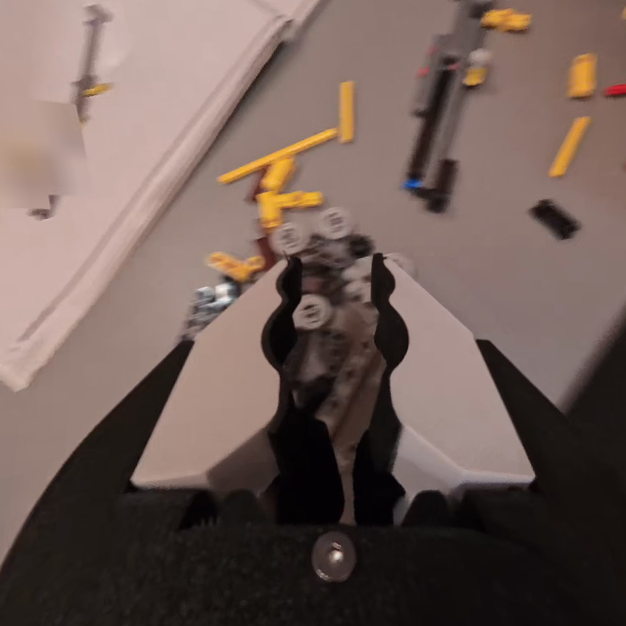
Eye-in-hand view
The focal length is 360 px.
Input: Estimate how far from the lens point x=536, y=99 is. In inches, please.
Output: It's roughly 7.7 in from the lens.
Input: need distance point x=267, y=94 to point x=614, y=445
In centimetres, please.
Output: That's roughly 25.5 cm.
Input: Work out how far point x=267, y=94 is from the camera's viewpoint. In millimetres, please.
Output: Its depth is about 222 mm.
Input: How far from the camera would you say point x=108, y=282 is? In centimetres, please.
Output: I'd estimate 21.2 cm.
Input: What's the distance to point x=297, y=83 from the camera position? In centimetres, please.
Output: That's 22.0 cm.
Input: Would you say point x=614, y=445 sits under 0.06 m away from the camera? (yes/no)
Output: No
